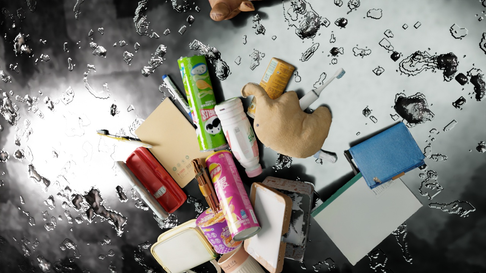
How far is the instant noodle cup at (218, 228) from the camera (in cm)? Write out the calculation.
Edges: (205, 210), (231, 251)
True span parallel to the image plane ≈ 12.5 cm
Span in the image = √((231 − 205)² + (251 − 210)²) = 49 px
Focal length ≈ 350 px
Distance = focal length × true span / span in the image = 350 × 12.5 / 49 = 89.3 cm
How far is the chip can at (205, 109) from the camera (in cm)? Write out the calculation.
Edges: (190, 56), (214, 150)
True span parallel to the image plane ≈ 24.0 cm
Span in the image = √((214 − 190)² + (150 − 56)²) = 97 px
Distance = focal length × true span / span in the image = 350 × 24.0 / 97 = 86.6 cm
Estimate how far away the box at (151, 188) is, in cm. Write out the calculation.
Edges: (129, 155), (175, 210)
True span parallel to the image plane ≈ 19.4 cm
Span in the image = √((175 − 129)² + (210 − 155)²) = 72 px
Distance = focal length × true span / span in the image = 350 × 19.4 / 72 = 94.3 cm
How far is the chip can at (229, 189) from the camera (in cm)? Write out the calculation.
Edges: (214, 152), (248, 238)
True span parallel to the image plane ≈ 22.0 cm
Span in the image = √((248 − 214)² + (238 − 152)²) = 92 px
Distance = focal length × true span / span in the image = 350 × 22.0 / 92 = 83.7 cm
